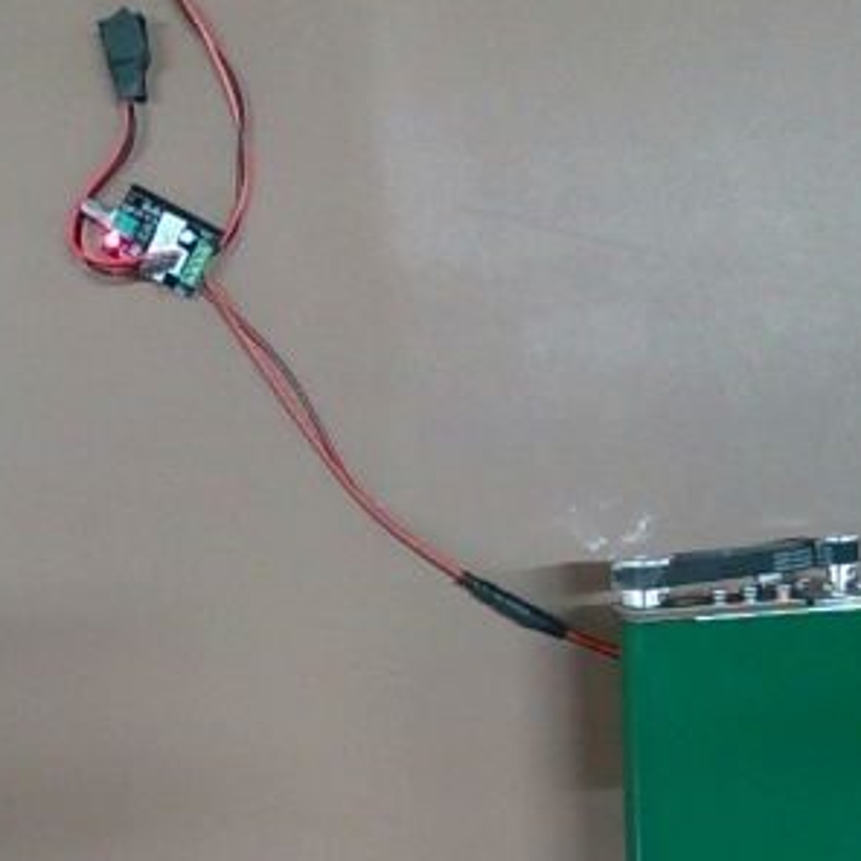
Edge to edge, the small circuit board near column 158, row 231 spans 3.5 centimetres.
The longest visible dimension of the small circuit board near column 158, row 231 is 5.1 centimetres.
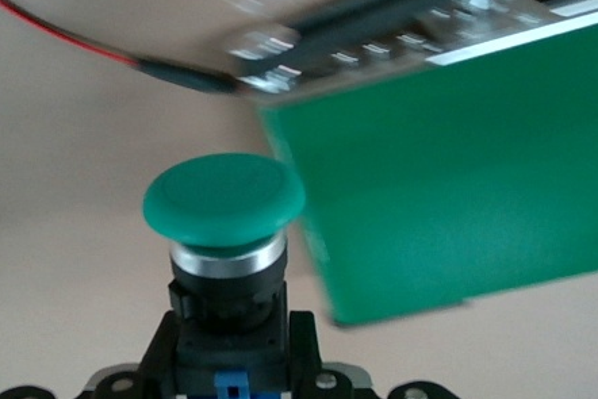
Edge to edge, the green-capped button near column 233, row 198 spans 4.0 centimetres.
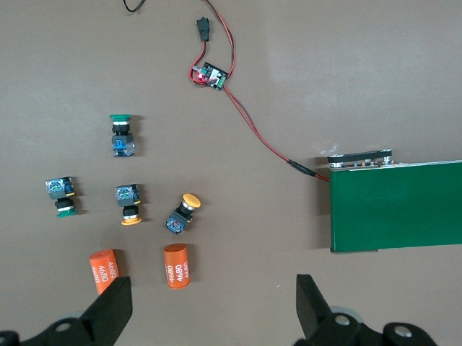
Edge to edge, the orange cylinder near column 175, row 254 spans 4.4 centimetres.
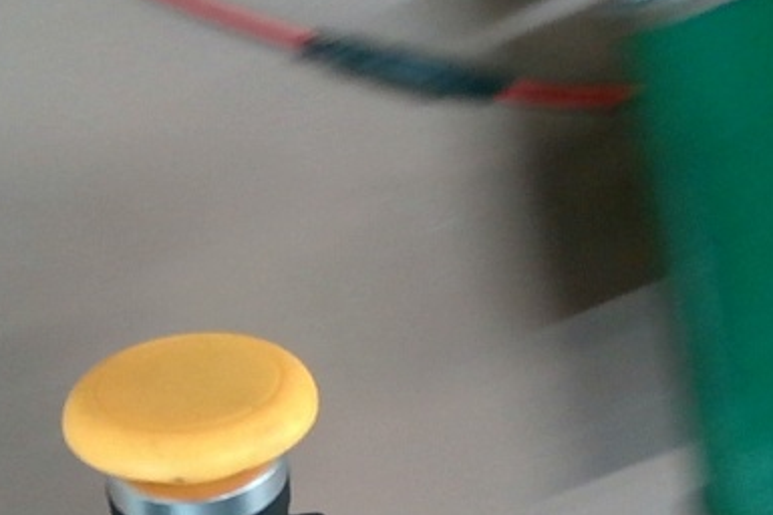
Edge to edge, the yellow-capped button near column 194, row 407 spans 3.8 centimetres.
